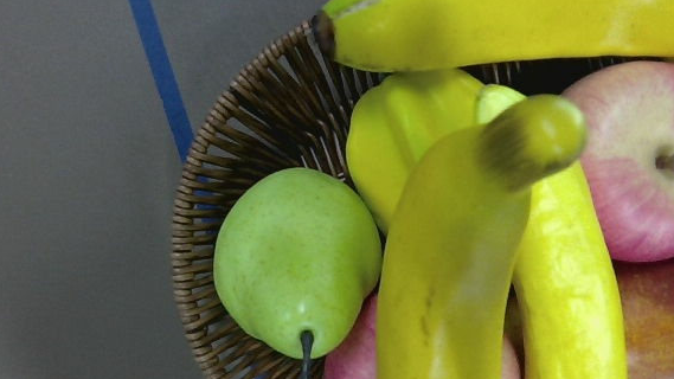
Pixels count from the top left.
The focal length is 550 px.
Q1. If this photo were rotated 180 degrees, which would then sit nearer the top edge, the topmost banana at <534, 4> or the red apple at <637, 104>? Return JSON.
A1. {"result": "the red apple"}

Q2. Would tapping the topmost banana at <534, 4> from the right move it closer to the middle of the image? Return JSON.
A2. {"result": "yes"}

Q3. If someone meant to list the red apple at <637, 104> and the green fruit at <297, 246> from right to left but mistakenly went left to right, which would they name first, the red apple at <637, 104> or the green fruit at <297, 246>? Return JSON.
A3. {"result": "the green fruit"}

Q4. Scrolling through this picture from its upper end, which of the green fruit at <297, 246> or the topmost banana at <534, 4> do you come across first? Return JSON.
A4. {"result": "the topmost banana"}

Q5. If someone named the wrong side of the green fruit at <297, 246> for the red apple at <637, 104> from the camera's view, which side would the error say: left or right? Return JSON.
A5. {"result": "left"}

